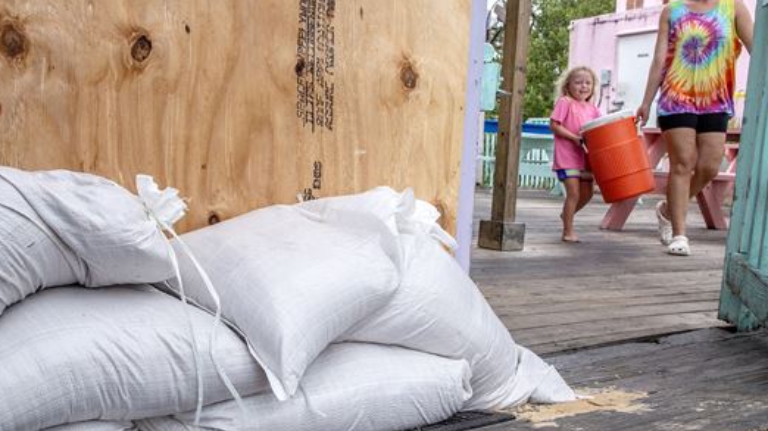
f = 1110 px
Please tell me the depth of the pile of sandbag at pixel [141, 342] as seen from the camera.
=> 5.8 ft
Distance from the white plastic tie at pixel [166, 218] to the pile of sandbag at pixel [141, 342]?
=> 0.9 ft
